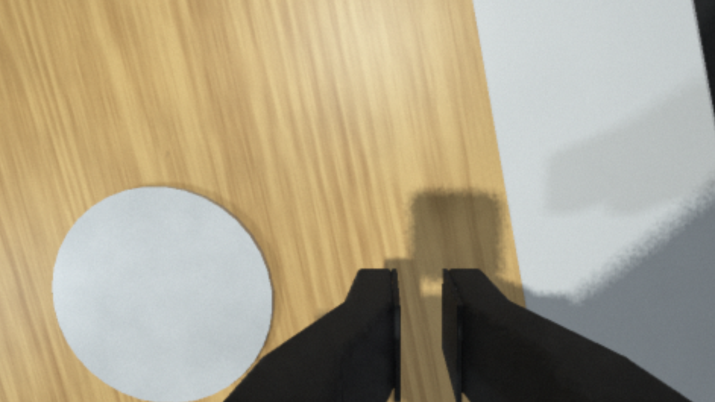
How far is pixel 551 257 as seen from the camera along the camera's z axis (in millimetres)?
214

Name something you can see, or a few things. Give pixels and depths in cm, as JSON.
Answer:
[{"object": "coaster", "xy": [163, 293], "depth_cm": 22.7}]

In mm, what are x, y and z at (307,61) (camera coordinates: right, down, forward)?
(-20, -56, 210)

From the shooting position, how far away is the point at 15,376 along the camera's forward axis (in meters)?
0.243

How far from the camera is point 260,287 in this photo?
0.223m

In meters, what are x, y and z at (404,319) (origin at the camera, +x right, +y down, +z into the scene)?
(0.020, 0.050, 0.223)

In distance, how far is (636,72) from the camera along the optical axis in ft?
0.657

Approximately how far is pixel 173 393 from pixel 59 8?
16.9 cm

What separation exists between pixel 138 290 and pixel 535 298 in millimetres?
167

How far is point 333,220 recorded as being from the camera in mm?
220

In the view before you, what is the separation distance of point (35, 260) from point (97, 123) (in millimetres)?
67

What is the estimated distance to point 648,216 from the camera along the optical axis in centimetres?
20.8

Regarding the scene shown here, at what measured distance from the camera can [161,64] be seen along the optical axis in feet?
0.708

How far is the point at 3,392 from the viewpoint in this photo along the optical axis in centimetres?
24.5
